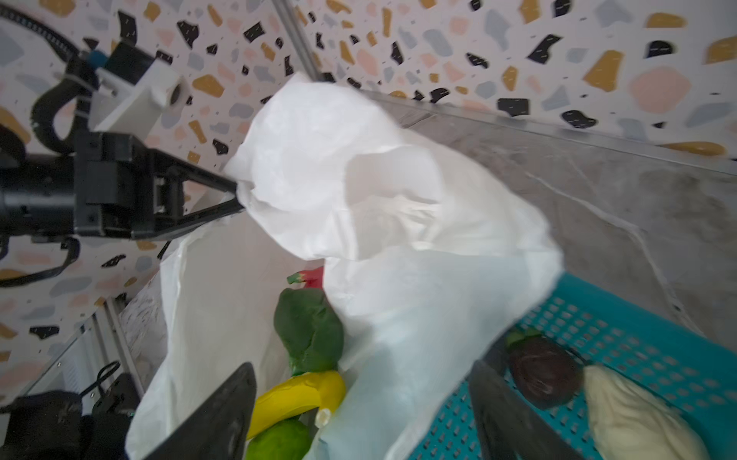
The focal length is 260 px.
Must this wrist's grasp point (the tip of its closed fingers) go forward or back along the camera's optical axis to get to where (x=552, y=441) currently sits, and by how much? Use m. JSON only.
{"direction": "back", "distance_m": 0.035}

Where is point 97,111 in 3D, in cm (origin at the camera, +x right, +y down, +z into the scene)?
(-20.3, -8.3, 19.7)

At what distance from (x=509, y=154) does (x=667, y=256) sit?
0.223 meters

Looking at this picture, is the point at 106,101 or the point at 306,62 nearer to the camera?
the point at 106,101

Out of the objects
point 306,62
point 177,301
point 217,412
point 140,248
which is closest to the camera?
point 217,412

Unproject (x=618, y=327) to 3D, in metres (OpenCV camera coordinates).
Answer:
(0.207, 0.076, 0.208)

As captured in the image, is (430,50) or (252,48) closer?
(430,50)

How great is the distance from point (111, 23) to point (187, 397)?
59.0 cm

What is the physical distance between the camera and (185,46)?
52.7 centimetres

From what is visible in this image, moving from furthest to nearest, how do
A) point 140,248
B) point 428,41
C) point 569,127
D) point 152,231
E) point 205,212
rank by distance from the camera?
point 140,248, point 428,41, point 569,127, point 205,212, point 152,231

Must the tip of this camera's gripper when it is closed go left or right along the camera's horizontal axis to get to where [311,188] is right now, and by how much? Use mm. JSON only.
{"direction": "left", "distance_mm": 32}

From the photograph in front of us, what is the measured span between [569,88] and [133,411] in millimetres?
831

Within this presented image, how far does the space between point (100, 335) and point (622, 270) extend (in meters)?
0.898

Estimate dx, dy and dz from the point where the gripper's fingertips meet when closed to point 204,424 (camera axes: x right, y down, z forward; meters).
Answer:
(-0.039, -0.003, -0.029)

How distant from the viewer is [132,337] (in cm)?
50.4

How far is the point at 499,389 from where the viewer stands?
7.7cm

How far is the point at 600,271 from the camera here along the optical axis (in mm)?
308

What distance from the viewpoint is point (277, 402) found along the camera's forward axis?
27.2 centimetres

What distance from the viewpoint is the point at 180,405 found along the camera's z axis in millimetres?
237

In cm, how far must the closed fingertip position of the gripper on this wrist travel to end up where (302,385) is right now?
20.1

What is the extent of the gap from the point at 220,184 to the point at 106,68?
0.106 m

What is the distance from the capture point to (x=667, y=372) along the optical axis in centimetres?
19.9

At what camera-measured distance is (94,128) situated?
19.7 centimetres

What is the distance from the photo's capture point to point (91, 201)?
16.4cm

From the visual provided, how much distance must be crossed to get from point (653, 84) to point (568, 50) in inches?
4.36

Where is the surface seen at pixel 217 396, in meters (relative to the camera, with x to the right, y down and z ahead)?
(-0.042, 0.046, 0.074)

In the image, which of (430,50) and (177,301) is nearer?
(177,301)
